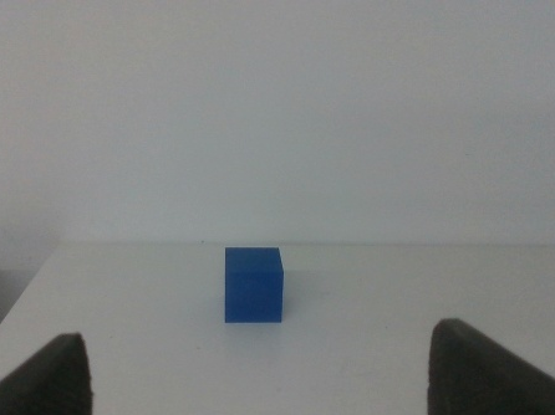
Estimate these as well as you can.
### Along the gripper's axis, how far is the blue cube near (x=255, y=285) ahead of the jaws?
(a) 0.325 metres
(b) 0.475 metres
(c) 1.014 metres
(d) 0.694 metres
(a)

